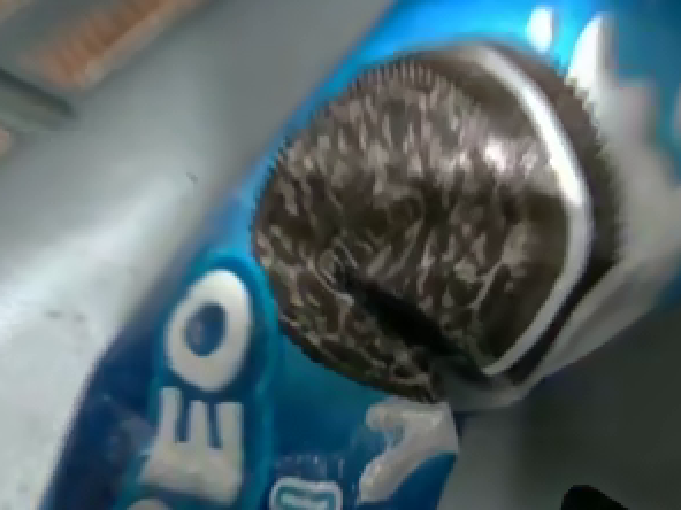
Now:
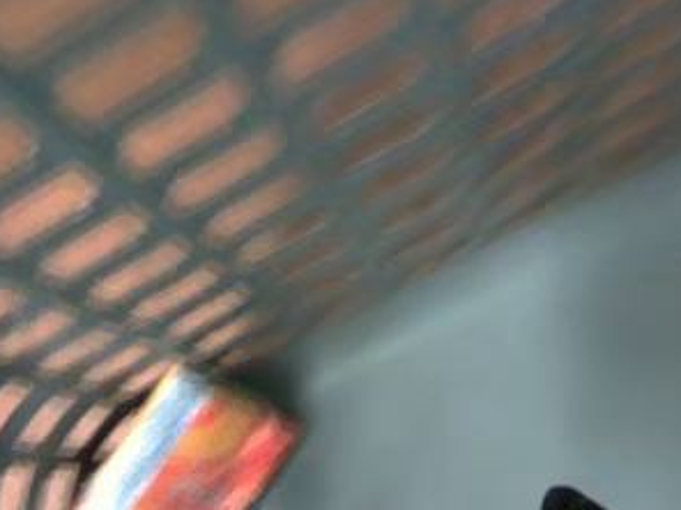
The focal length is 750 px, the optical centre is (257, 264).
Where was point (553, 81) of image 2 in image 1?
out of view
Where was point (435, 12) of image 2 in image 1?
out of view
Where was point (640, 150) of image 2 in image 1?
out of view
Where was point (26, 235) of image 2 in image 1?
out of view
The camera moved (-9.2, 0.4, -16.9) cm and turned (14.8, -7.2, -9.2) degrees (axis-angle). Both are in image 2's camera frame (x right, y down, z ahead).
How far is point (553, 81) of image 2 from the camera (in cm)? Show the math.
In image 1: out of view, so can't triangulate
Depth by eye ≈ 19.7 cm
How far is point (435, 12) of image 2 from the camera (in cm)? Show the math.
In image 1: out of view, so can't triangulate
Depth by eye ≈ 15.8 cm
